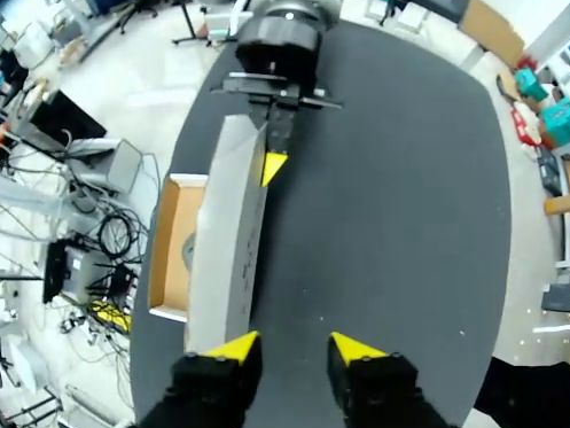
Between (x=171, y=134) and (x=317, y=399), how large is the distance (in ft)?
4.545

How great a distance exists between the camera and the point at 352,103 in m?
0.398

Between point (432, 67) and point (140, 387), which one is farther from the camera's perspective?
point (432, 67)

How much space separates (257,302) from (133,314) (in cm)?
21.6

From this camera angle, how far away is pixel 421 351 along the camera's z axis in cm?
30.2

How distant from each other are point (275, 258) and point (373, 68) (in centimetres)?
44.0

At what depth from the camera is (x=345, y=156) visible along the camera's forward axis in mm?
373

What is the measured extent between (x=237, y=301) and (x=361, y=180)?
0.885 feet

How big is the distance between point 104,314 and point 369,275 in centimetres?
136.7

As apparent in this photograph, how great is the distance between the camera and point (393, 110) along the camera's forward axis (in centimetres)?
39.9

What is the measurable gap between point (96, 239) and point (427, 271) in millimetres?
1359

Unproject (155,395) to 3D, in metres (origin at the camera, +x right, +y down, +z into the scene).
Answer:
(-0.231, 0.303, 0.281)

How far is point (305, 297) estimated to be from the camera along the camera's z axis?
0.324 metres

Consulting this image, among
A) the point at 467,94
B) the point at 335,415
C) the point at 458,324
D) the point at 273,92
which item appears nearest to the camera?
the point at 273,92

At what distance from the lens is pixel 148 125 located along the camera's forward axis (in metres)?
1.244

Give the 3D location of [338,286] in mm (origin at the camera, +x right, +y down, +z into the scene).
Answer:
(78, 103, 328)

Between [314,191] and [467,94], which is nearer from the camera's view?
[314,191]

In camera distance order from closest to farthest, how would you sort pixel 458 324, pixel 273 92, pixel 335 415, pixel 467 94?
pixel 273 92 → pixel 335 415 → pixel 458 324 → pixel 467 94

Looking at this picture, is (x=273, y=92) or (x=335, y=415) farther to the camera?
(x=335, y=415)

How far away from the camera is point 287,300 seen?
0.323 m

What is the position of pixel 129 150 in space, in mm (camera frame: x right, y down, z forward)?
(-745, -326, 954)

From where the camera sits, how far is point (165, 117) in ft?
4.107

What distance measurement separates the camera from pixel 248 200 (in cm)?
18.8
